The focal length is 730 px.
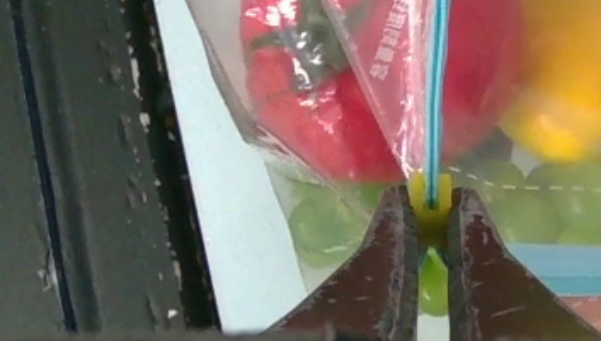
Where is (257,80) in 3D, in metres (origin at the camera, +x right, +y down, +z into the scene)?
(-0.009, -0.021, 0.174)

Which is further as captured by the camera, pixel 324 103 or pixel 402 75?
pixel 324 103

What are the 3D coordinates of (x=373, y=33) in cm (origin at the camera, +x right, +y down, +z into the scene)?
(1.5, -2.7, 14.4)

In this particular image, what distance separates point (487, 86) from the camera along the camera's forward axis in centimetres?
16.7

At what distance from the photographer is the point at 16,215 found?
15.76 inches

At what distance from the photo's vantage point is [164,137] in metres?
0.388

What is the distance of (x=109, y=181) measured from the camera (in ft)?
1.273

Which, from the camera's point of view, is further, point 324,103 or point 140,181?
point 140,181

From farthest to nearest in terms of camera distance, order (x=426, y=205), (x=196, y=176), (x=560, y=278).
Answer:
(x=196, y=176)
(x=560, y=278)
(x=426, y=205)

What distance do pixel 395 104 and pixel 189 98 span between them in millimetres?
252

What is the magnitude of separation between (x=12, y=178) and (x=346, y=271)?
33.8 cm

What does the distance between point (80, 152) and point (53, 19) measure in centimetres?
7.3

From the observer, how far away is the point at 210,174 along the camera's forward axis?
37.5cm

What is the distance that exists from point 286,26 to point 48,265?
0.267m

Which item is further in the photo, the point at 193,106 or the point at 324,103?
the point at 193,106

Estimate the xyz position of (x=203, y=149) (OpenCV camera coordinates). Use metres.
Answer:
(-0.046, -0.011, 0.377)

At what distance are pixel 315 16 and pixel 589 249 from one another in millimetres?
81

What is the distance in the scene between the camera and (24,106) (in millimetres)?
404

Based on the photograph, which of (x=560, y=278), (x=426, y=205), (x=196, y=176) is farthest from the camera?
(x=196, y=176)

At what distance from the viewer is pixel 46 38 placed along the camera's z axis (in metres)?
0.406

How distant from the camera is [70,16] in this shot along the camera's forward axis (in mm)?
403

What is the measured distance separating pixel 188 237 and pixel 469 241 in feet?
0.937

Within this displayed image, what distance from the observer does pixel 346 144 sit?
0.541 feet
